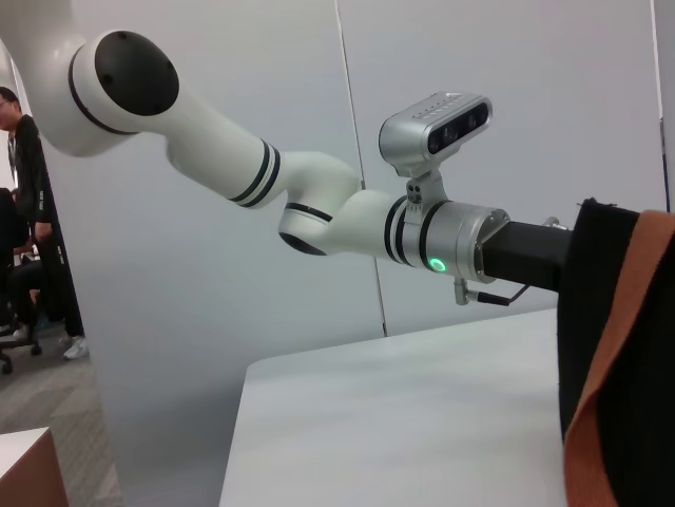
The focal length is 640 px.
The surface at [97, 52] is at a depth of 0.445 m.
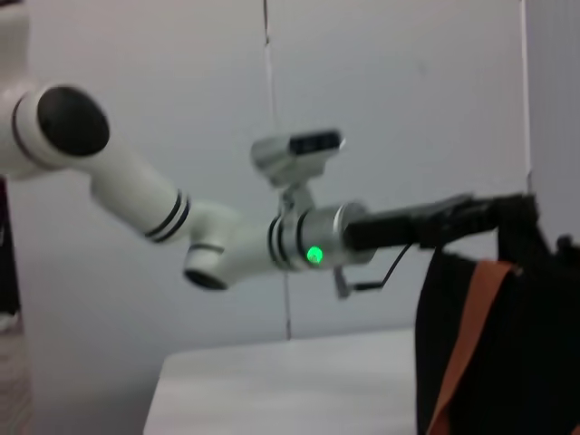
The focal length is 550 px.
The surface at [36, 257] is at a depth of 0.798 m.
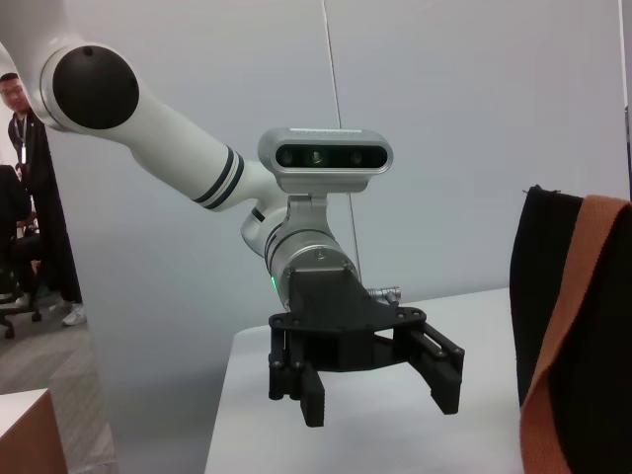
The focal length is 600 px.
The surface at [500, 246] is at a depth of 0.857 m.
